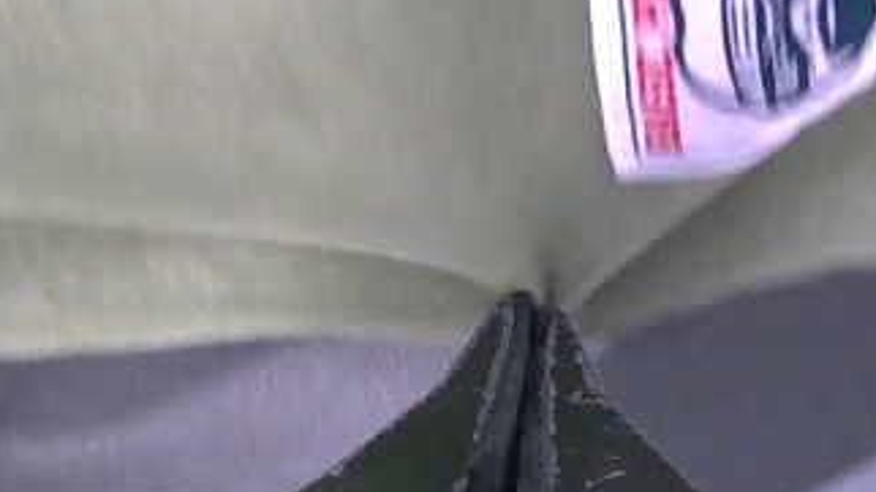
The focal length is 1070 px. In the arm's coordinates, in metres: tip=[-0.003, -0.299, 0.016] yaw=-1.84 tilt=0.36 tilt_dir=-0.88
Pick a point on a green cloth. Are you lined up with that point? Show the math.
Green cloth: at (150, 4)
Going straight down, the gripper lands at: (529, 303)
Gap right in the picture ≈ -0.043 m
Gap up in the picture ≈ 0.049 m
Picture right, in the arm's axes = (cos(yaw), sin(yaw)) = (cos(-1.84), sin(-1.84)) = (-0.266, -0.964)
Picture up, in the arm's axes = (-sin(yaw), cos(yaw)) = (0.964, -0.266)
Move = gap right × picture right + gap up × picture up = -0.043 × (-0.266, -0.964) + 0.049 × (0.964, -0.266) = (0.059, 0.028) m
Target = tip + move = (-0.003, -0.299) + (0.059, 0.028) = (0.056, -0.271) m
Length of the move = √(0.059² + 0.028²) = 0.065 m
Lined up (within 0.02 m)? 0.065 ≥ 0.02, so no
